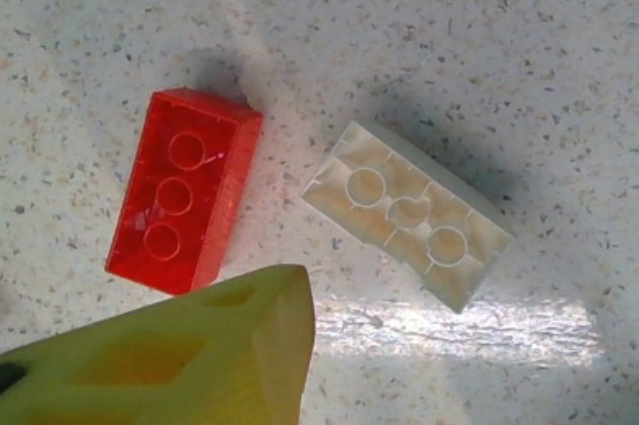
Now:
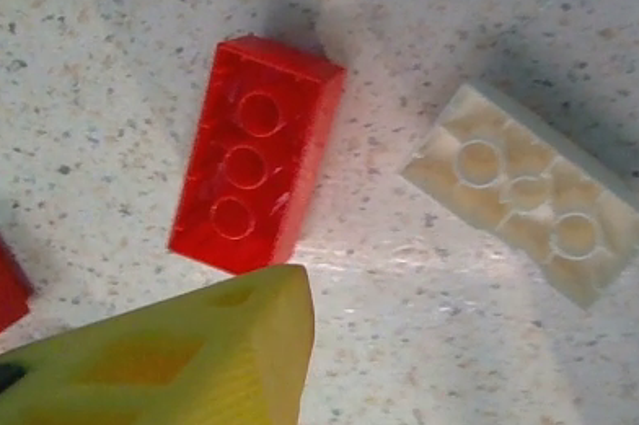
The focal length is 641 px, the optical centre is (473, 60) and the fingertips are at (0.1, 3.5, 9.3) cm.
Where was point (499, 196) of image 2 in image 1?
[384, 214]
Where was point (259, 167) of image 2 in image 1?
[186, 196]
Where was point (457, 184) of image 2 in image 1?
[351, 207]
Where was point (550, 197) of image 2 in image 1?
[428, 216]
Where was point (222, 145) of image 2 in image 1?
[155, 179]
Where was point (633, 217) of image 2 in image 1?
[494, 230]
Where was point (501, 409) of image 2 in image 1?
[401, 415]
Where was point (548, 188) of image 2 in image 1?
[427, 209]
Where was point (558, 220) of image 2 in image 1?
[432, 233]
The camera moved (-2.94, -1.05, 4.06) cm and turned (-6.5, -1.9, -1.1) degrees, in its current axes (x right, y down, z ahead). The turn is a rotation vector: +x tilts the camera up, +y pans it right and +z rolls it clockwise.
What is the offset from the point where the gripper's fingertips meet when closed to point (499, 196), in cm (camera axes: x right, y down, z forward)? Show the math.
In image 1: (384, 214)
Lens distortion: small
Corrected for the turn = (384, 214) rotated by (6.5, 1.9, 1.1) degrees = (405, 137)
Parallax in x = 405 − 499 = -94 px
Pixels from centre = 405 − 473 = -68 px
Depth = (focal length × move right − pixels from centre × move ahead) ÷ parallax = (641 × (-2.94) − (-68) × 4.06) ÷ (-94) = (-1884.54 − (-276.08)) ÷ (-94) = -1608.46 ÷ (-94) = 17.1 cm
Right of the camera = (x − centre x) × depth ÷ focal length = (499 − 473) × 17.1 ÷ 641 = 0.7 cm
Down from the camera = (y − centre y) × depth ÷ focal length = (196 − 60) × 17.1 ÷ 641 = 3.6 cm
Offset = (right, down, depth) − fingertips = (0.7, 3.6, 17.1) − (0.1, 3.5, 9.3) = (0.6, 0.1, 7.8) cm
Between the fingers? no
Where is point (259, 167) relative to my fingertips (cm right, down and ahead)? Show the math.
In image 1: (186, 196)
Lens distortion: small
Corrected for the turn = (186, 196) rotated by (6.5, 1.9, 1.1) degrees = (214, 115)
Parallax in y = 115 − 167 = -52 px
Pixels from centre = 115 − 60 = 55 px
Depth = (focal length × move down − pixels from centre × move ahead) ÷ parallax = (641 × (-1.05) − 55 × 4.06) ÷ (-52) = (-673.05 − 223.3) ÷ (-52) = -896.35 ÷ (-52) = 17.2 cm
Right of the camera = (x − centre x) × depth ÷ focal length = (259 − 473) × 17.2 ÷ 641 = -5.7 cm
Down from the camera = (y − centre y) × depth ÷ focal length = (167 − 60) × 17.2 ÷ 641 = 2.9 cm
Offset = (right, down, depth) − fingertips = (-5.7, 2.9, 17.2) − (0.1, 3.5, 9.3) = (-5.8, -0.6, 7.9) cm
Between the fingers? no
